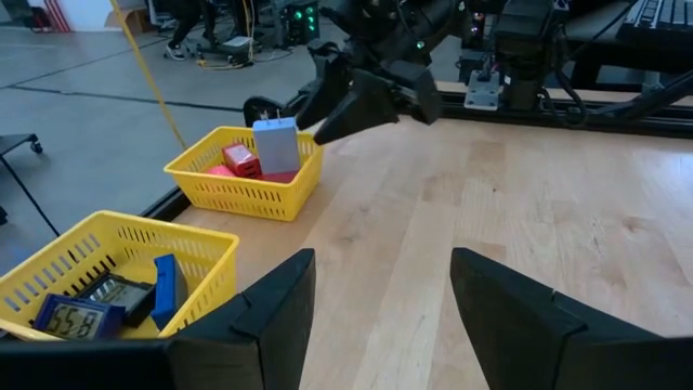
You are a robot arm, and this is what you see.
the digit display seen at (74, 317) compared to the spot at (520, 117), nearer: The digit display seen at (74, 317)
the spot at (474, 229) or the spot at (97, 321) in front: The spot at (97, 321)
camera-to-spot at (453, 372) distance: 23.3 centimeters
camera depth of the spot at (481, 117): 54.0 centimeters
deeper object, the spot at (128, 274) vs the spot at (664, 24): The spot at (664, 24)
